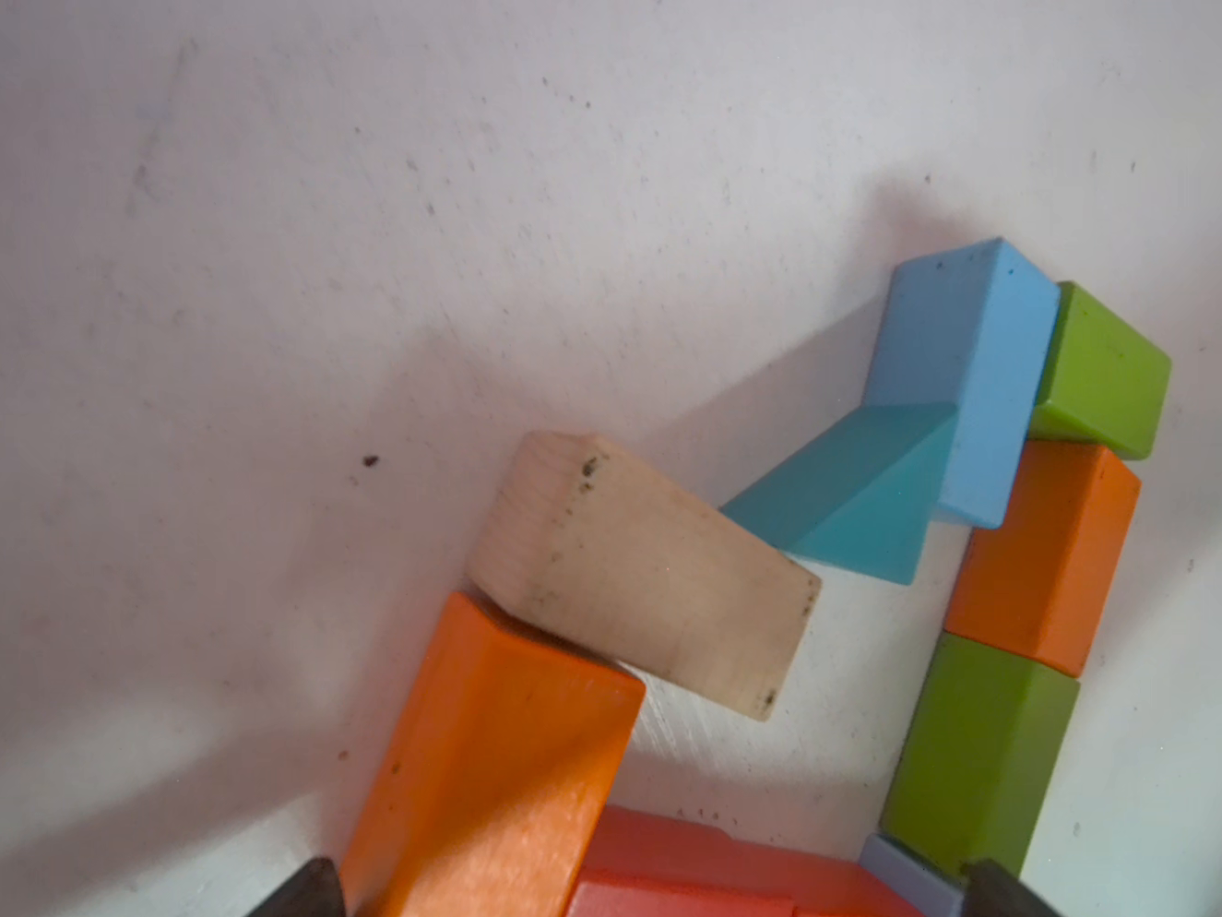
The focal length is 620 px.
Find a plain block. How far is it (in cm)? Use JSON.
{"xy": [606, 555], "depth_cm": 9.9}
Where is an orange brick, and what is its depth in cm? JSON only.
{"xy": [495, 778], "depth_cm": 9.4}
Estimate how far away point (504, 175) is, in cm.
10.8
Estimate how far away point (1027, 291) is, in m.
0.14
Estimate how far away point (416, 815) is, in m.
0.09
